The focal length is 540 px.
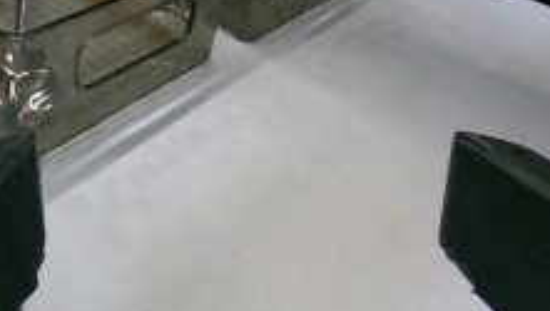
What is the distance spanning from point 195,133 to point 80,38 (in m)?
0.089

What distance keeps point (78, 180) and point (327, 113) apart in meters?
0.158

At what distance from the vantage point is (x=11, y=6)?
0.338 metres

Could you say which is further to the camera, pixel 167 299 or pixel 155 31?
pixel 155 31

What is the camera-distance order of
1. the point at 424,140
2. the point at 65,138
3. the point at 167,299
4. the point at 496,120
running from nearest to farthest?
the point at 167,299, the point at 65,138, the point at 424,140, the point at 496,120

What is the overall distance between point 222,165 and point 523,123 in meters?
0.217

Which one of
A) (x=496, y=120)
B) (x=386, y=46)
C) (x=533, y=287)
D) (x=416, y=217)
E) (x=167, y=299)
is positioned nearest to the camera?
(x=533, y=287)

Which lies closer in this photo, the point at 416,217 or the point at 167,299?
the point at 167,299

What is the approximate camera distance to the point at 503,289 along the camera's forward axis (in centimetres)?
9.1

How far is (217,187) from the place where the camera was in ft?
0.897

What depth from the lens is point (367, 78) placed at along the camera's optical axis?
37.7cm

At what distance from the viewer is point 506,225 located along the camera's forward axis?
0.089 m

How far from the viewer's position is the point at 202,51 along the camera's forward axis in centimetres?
33.1

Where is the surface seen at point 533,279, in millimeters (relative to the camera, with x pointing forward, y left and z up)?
(85, -37, -18)

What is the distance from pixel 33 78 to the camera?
0.220 meters

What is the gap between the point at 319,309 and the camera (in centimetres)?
24.0

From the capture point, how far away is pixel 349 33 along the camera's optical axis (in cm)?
41.6

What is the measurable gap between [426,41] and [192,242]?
27.5 centimetres

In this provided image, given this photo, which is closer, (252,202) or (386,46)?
(252,202)

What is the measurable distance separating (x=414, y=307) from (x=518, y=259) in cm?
17.6

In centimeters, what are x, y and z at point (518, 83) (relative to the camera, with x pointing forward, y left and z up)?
(41.9, -17.6, 5.4)

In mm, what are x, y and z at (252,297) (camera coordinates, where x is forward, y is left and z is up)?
(235, 10, -60)
